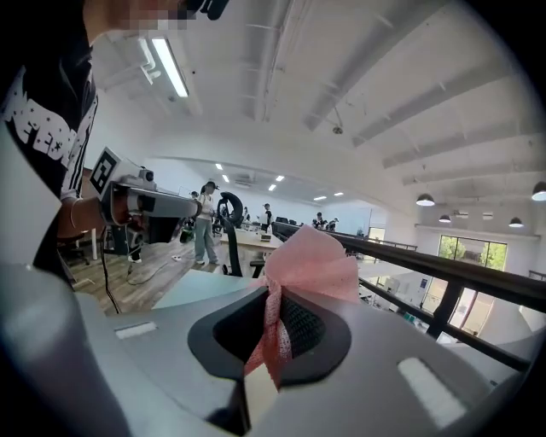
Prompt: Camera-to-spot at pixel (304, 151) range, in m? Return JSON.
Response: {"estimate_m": 3.07}

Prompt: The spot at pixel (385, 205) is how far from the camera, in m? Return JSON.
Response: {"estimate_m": 3.88}

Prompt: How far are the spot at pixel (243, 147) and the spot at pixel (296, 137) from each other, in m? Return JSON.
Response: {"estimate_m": 1.39}

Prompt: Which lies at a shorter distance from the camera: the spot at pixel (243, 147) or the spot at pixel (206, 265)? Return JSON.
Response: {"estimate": "spot at pixel (206, 265)"}

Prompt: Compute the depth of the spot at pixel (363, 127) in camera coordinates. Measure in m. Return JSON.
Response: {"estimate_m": 2.51}

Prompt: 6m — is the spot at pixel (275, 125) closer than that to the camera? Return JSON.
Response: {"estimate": true}

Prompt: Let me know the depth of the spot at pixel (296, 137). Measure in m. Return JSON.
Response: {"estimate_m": 2.98}

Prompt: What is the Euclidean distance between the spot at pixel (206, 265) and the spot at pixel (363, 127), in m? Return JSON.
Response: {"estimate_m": 4.99}

